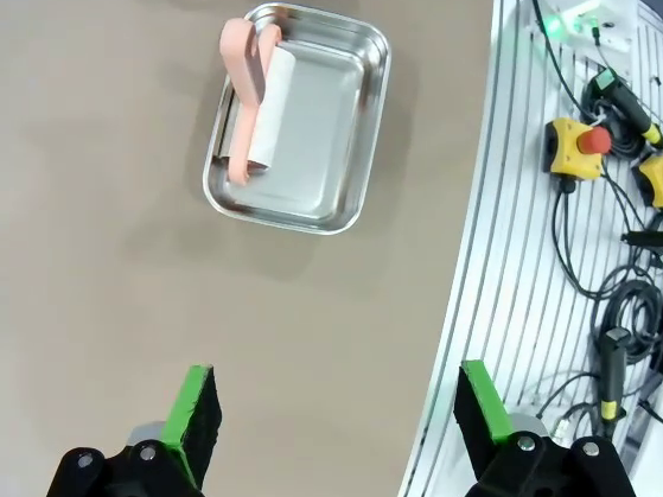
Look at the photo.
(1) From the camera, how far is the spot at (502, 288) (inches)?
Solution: 23.2 in
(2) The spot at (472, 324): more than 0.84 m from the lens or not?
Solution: no
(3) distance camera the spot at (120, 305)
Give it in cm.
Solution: 36.6 cm
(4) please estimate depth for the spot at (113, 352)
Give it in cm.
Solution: 36.6 cm
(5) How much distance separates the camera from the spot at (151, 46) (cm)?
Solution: 35.6 cm
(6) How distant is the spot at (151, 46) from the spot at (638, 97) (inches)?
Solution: 31.3 in
